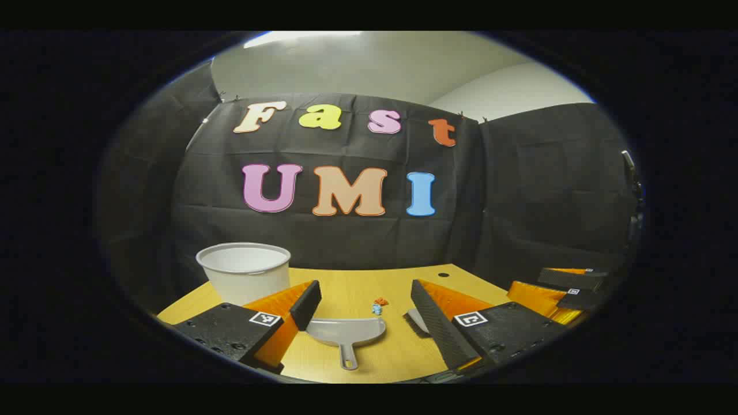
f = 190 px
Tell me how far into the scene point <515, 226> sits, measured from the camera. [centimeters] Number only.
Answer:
62.6
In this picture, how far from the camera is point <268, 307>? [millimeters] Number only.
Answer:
77
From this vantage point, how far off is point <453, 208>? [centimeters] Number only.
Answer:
77.7
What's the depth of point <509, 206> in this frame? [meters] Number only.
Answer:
0.659
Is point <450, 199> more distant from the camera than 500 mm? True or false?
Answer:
True.
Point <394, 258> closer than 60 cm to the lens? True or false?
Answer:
False.
